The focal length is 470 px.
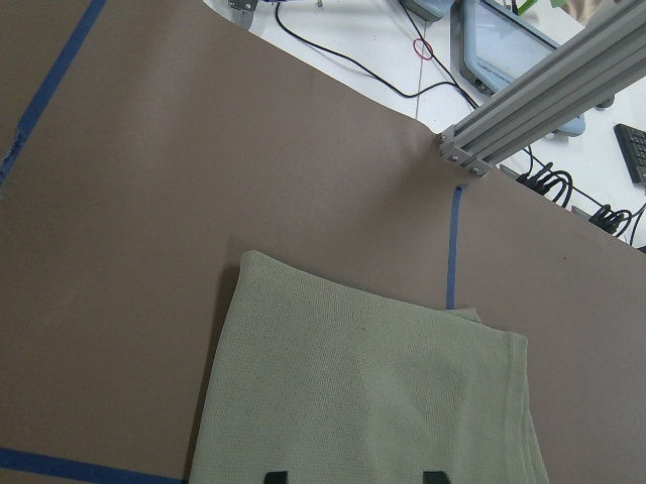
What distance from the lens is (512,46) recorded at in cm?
87.4

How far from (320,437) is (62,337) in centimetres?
19.6

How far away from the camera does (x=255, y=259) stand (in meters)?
0.383

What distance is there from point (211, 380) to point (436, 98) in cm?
59.4

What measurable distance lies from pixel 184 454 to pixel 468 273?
12.98 inches

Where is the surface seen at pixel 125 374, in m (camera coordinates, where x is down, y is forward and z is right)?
(0.086, 0.311, -0.131)

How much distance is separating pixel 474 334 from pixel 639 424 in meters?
0.273

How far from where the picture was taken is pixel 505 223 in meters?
0.560

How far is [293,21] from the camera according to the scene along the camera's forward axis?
650 millimetres

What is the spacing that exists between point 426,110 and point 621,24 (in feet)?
1.229

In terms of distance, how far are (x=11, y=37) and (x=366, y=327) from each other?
36.0 cm

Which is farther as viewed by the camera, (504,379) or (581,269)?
(581,269)

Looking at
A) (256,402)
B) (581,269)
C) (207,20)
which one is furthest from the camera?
(581,269)

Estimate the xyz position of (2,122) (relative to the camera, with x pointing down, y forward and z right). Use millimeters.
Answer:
(-85, 325, -224)

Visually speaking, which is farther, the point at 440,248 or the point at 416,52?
the point at 416,52

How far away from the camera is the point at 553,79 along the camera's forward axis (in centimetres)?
41.9

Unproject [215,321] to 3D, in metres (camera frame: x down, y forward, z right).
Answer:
(0.057, 0.352, -0.081)

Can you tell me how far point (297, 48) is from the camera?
638 mm

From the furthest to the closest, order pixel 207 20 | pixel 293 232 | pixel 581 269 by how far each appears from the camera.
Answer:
pixel 581 269 → pixel 207 20 → pixel 293 232

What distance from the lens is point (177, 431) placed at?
314mm

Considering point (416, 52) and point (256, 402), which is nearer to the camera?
point (256, 402)

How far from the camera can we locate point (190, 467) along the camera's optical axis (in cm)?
31.1

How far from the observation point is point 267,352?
362mm
